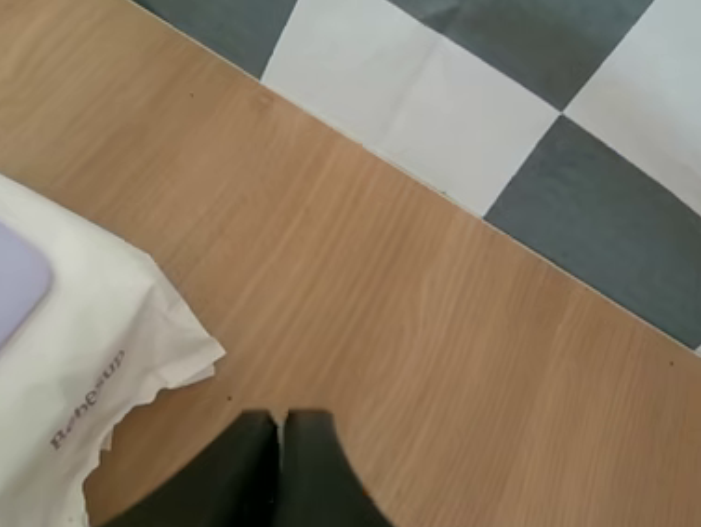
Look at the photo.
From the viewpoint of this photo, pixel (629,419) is 40 cm away.
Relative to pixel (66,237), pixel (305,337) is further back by 9 cm.
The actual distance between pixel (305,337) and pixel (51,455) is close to 14 cm.
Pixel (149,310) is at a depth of 28 cm.
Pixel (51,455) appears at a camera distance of 25 cm.
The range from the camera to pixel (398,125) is 42 cm.
